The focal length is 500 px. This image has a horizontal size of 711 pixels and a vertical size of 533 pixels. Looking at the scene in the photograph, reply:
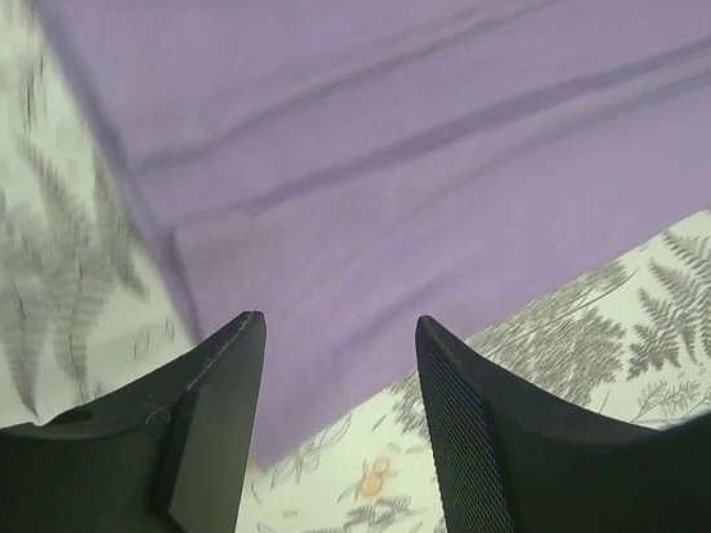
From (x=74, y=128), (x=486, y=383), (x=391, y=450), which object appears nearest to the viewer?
(x=486, y=383)

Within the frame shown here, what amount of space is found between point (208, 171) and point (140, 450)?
0.17 m

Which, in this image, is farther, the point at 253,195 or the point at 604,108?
the point at 604,108

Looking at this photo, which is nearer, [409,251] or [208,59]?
[208,59]

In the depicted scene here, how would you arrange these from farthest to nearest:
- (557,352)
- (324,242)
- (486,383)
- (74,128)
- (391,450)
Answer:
(557,352) → (391,450) → (324,242) → (74,128) → (486,383)

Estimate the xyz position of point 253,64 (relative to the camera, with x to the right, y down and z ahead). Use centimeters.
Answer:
(-4.4, -8.6, 21.3)

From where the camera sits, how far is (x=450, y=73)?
0.24 m

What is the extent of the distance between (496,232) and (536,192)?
3.1 centimetres

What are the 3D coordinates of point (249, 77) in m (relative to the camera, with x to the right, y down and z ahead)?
(-0.046, -0.081, 0.213)

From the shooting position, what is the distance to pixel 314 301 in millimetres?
235

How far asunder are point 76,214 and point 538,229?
0.22 metres

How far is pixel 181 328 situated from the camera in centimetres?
21.8

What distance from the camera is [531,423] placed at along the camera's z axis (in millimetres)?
71

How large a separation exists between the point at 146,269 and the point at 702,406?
1.109 feet

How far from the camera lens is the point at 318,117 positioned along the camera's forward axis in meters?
0.22

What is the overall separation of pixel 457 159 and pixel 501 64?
0.05 metres

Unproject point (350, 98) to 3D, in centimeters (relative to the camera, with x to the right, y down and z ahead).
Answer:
(-0.2, -7.6, 22.8)

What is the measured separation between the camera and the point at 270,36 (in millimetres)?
214

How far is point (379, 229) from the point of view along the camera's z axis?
0.24 metres

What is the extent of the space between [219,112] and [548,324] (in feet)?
0.66

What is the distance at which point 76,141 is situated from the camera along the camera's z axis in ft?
0.65

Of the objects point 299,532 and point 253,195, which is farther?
point 299,532

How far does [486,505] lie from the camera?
0.08 m
